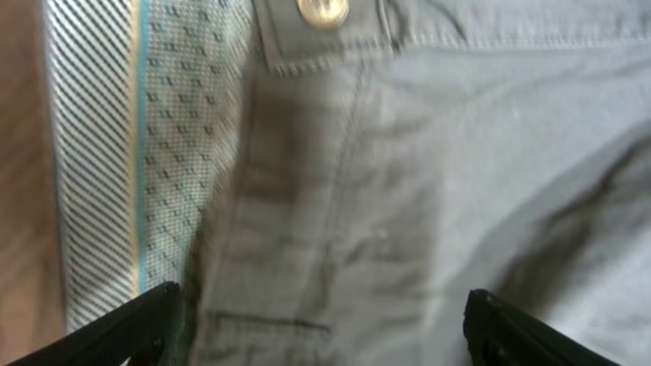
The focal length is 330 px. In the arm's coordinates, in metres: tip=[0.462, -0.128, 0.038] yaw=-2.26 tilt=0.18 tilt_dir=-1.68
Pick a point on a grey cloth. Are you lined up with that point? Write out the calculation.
Grey cloth: at (444, 178)
Going straight down, the gripper lands at: (309, 231)
Error right in the picture ≈ 0.055 m
Error up in the picture ≈ 0.021 m
Picture right, in the arm's axes = (cos(yaw), sin(yaw)) = (cos(-2.26), sin(-2.26)) = (-0.636, -0.772)
Picture up, in the arm's axes = (-sin(yaw), cos(yaw)) = (0.772, -0.636)
Move = error right × picture right + error up × picture up = 0.055 × (-0.636, -0.772) + 0.021 × (0.772, -0.636) = (-0.019, -0.056) m
New position = tip + move = (0.462, -0.128) + (-0.019, -0.056) = (0.443, -0.184) m
Distance to move = √((-0.019)² + (-0.056)²) = 0.059 m
Lined up (within 0.02 m)? 0.059 ≥ 0.02, so no
